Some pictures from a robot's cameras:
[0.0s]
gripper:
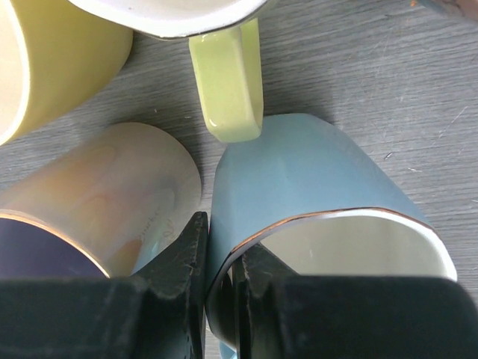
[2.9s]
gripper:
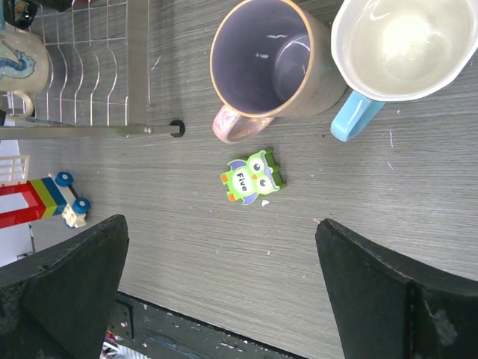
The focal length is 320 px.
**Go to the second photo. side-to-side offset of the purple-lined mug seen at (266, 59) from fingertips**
Right 4.2 centimeters

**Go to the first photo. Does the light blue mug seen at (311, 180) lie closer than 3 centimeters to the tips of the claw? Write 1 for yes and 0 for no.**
0

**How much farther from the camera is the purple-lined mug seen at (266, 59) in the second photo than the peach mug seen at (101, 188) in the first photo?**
18.2 centimeters

